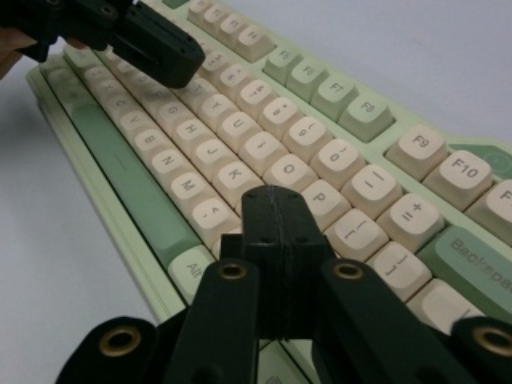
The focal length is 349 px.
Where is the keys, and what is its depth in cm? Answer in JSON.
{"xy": [237, 177], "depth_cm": 15.0}
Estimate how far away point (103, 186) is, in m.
0.17
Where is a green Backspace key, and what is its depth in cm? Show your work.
Location: (488, 275)
Endpoints: (472, 299), (503, 256)
Apparent size = √((503 - 472)² + (299 - 256)²) = 53 px
True size ≈ 1.7 cm
Distance = focal length · true size / apparent size = 349 · 1.7 / 53 = 11.2 cm
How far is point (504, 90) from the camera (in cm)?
20.0
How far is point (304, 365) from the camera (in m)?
0.11
